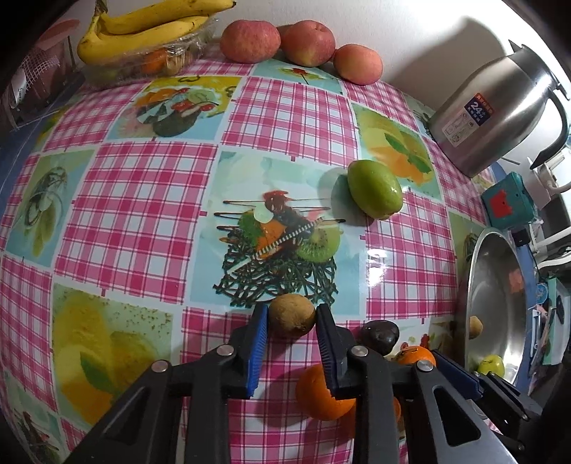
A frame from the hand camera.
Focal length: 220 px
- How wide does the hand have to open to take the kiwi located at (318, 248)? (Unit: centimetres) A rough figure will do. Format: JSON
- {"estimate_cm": 2}
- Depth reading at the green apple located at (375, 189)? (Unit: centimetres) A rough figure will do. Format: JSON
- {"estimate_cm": 14}
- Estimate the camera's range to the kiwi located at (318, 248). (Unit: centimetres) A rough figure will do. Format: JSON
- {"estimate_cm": 15}
